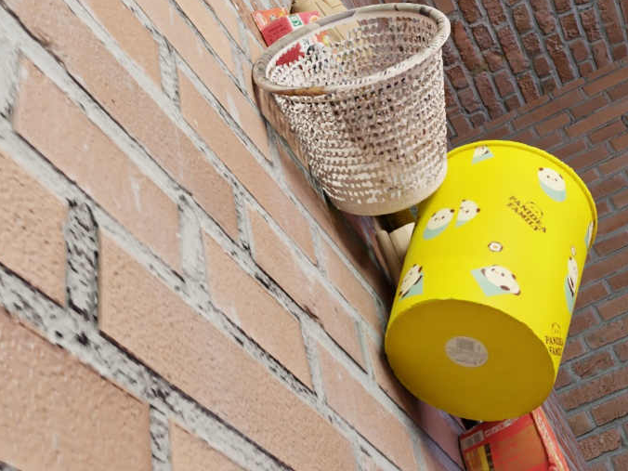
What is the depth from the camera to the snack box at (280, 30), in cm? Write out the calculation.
Edges: (252, 15), (324, 15)
Real size across the view ≈ 9.6 cm
Size in the image = 324 - 252 = 72 px
Focal length ≈ 850 px
Depth = focal length · real size / size in the image = 850 · 9.6 / 72 = 113.3 cm
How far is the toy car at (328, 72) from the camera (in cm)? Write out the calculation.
Edges: (322, 42), (322, 95)
Real size across the view ≈ 6.7 cm
Size in the image = 95 - 42 = 53 px
Depth = focal length · real size / size in the image = 850 · 6.7 / 53 = 107.5 cm
